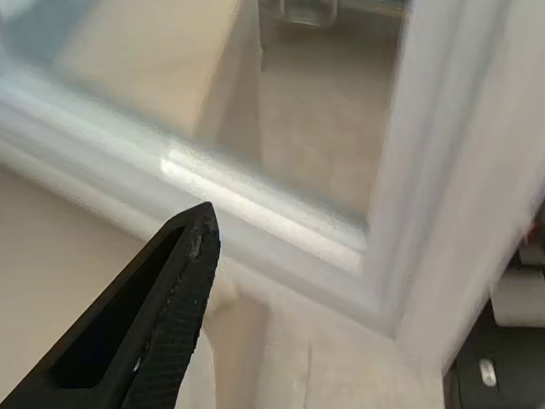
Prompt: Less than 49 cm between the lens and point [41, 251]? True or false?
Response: True

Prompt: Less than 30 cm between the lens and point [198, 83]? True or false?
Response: False

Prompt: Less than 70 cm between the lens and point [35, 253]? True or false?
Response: True

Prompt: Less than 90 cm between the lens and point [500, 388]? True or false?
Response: True

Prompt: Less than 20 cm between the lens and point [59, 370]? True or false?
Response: True

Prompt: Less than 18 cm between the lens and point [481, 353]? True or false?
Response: False

